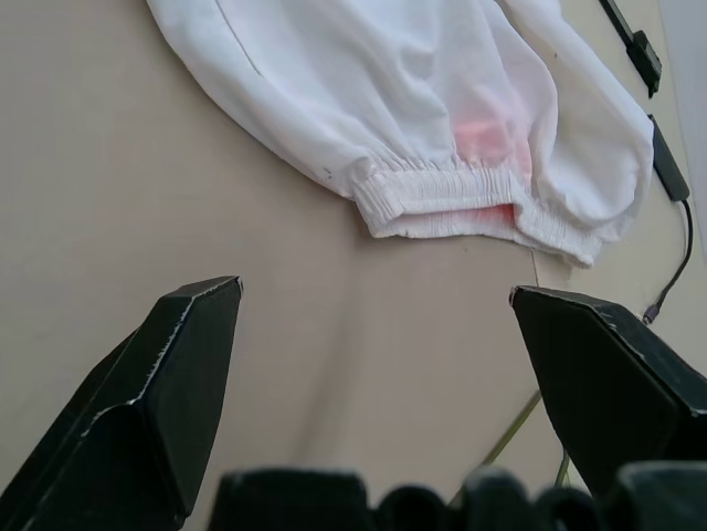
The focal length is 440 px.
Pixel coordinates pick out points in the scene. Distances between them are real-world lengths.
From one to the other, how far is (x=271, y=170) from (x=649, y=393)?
0.550 ft

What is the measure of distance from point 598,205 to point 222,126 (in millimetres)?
263

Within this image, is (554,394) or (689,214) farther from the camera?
(689,214)

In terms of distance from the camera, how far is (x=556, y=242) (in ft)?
1.03

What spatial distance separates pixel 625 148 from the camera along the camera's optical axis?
0.31 meters

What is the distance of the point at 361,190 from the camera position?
0.21m

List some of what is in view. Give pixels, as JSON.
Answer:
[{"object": "gathered elastic waistband", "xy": [442, 193]}]

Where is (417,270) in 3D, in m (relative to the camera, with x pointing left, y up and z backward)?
(-0.037, -0.005, -0.248)

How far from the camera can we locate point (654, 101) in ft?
1.81

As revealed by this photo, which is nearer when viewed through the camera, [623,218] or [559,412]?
[559,412]

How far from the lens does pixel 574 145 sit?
0.32m

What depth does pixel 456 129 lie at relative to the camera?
0.857ft

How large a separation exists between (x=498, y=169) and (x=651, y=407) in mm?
230

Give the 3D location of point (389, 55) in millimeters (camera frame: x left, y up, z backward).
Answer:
(-19, 103, -218)

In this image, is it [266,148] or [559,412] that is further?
[266,148]

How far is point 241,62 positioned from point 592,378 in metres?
0.17

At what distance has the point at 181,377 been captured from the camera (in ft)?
0.21

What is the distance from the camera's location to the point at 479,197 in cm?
26.2
